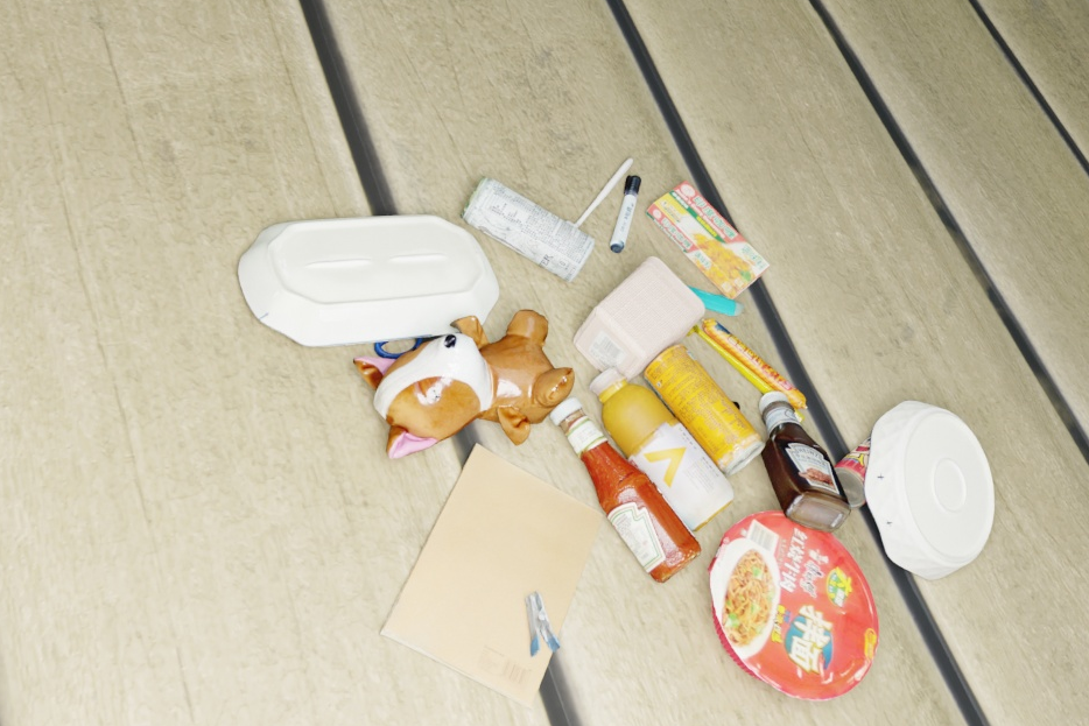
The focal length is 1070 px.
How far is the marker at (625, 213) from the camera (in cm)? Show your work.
Opposite edges: (635, 175), (615, 253)
Physical span parallel to the image plane: about 9.9 cm
Span in the image = sqrt((635 - 615)^2 + (253 - 175)^2) = 81 px
Distance from the camera = focal length * physical span / span in the image = 1070 * 9.9 / 81 = 130.8 cm
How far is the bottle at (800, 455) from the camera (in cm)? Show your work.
Opposite edges: (769, 392), (826, 532)
Physical span parallel to the image plane: about 16.5 cm
Span in the image = sqrt((826 - 769)^2 + (532 - 392)^2) = 151 px
Distance from the camera = focal length * physical span / span in the image = 1070 * 16.5 / 151 = 116.9 cm
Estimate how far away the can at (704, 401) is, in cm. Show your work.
Opposite edges: (659, 354), (750, 462)
Physical span parallel to the image plane: about 15.2 cm
Span in the image = sqrt((750 - 659)^2 + (462 - 354)^2) = 141 px
Distance from the camera = focal length * physical span / span in the image = 1070 * 15.2 / 141 = 115.3 cm
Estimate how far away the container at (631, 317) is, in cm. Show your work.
Opposite edges: (592, 366), (683, 281)
Physical span parallel to the image plane: about 13.8 cm
Span in the image = sqrt((683 - 592)^2 + (366 - 281)^2) = 125 px
Distance from the camera = focal length * physical span / span in the image = 1070 * 13.8 / 125 = 118.1 cm
